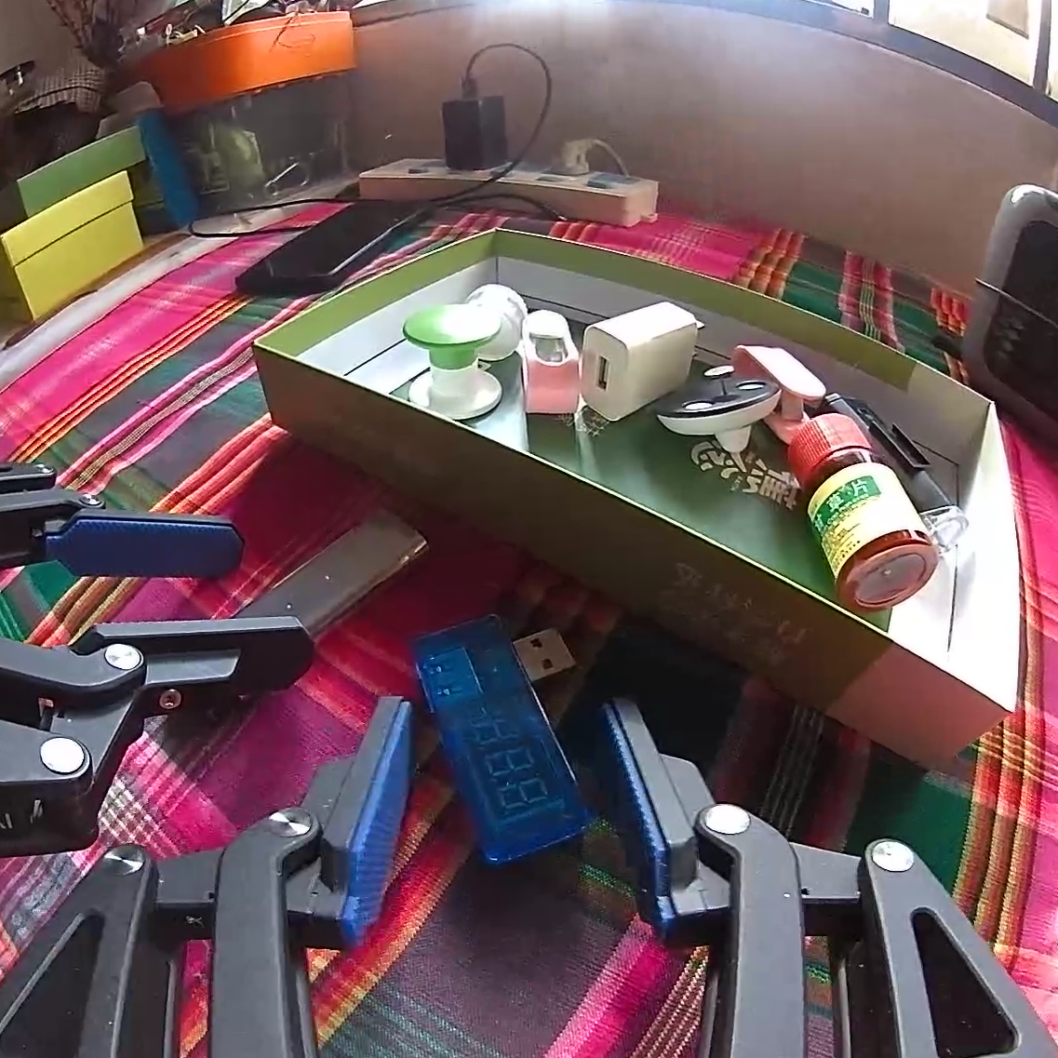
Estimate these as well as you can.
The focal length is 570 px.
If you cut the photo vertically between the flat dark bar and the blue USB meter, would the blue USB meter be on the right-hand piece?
yes
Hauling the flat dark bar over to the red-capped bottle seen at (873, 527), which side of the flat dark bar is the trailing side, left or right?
left
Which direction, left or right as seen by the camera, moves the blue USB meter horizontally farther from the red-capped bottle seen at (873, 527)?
left
